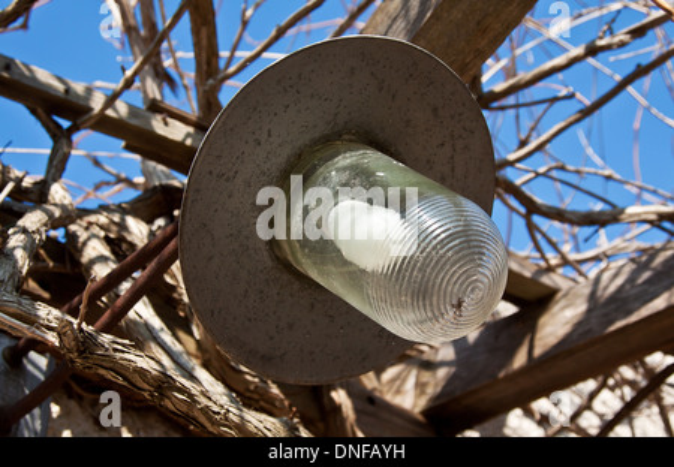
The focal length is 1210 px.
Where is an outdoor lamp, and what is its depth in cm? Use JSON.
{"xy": [342, 213], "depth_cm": 91.4}
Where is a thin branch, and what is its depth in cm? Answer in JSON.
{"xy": [571, 59], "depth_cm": 145.8}
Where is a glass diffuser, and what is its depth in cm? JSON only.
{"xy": [391, 243], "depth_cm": 84.9}
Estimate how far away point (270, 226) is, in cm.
97.6
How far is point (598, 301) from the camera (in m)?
1.44
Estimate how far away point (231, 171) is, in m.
0.94
